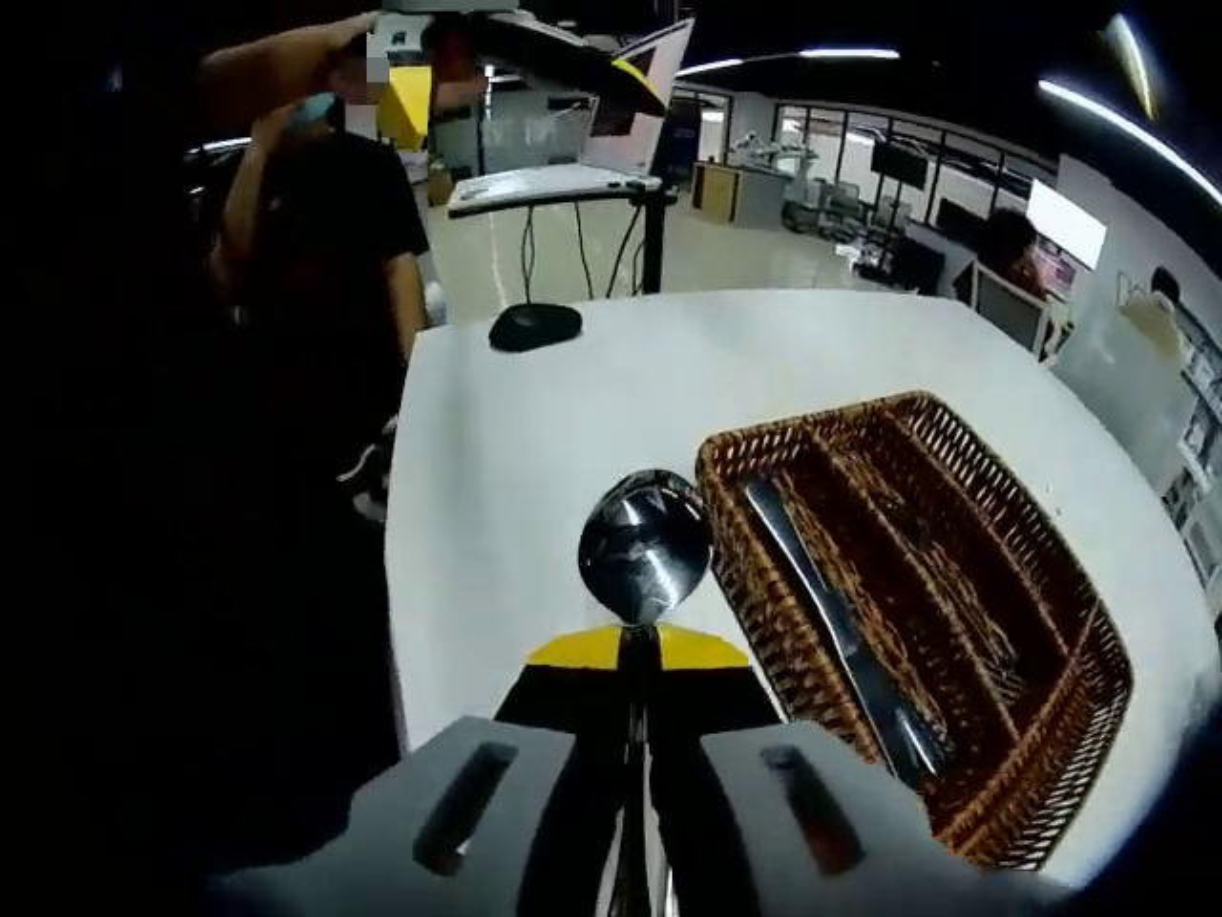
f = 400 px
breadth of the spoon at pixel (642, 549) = 4.9 cm.
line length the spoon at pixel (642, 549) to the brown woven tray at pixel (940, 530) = 24.5 cm.
